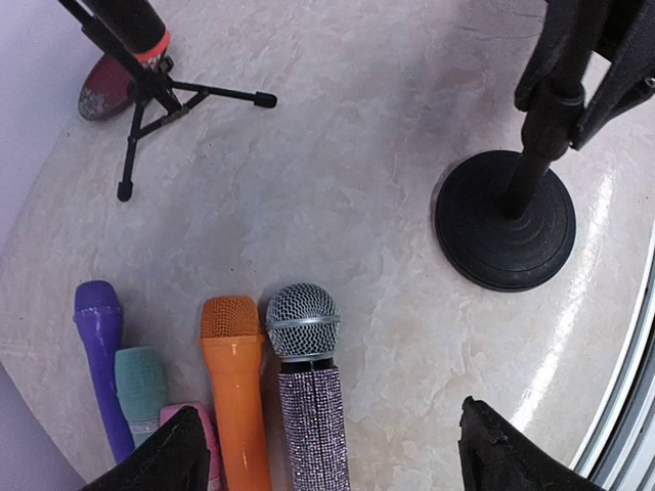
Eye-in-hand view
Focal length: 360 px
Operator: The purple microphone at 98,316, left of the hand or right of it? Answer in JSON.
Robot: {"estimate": "left"}
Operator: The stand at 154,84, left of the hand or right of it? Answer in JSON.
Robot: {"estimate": "left"}
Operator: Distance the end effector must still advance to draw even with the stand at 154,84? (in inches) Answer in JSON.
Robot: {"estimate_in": 10.2}
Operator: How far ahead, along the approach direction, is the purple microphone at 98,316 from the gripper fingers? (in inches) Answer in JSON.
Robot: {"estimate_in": 6.1}
